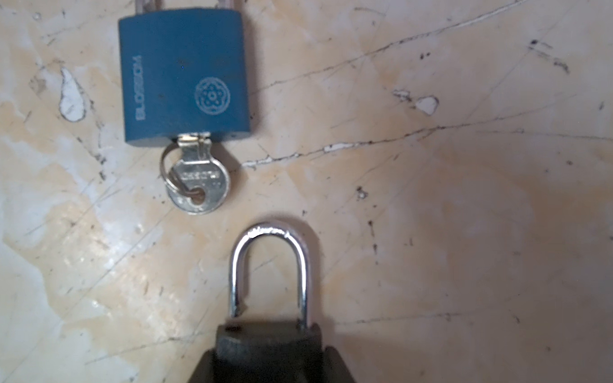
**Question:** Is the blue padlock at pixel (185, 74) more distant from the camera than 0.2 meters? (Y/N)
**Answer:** N.

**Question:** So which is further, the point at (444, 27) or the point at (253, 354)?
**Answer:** The point at (444, 27).

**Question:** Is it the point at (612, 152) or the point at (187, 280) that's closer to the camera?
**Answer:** The point at (187, 280).

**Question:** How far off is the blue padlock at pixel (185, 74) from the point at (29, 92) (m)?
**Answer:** 0.057 meters.

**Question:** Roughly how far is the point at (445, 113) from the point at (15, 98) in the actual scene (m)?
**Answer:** 0.143 meters.

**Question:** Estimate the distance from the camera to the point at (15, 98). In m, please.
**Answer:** 0.088 meters.

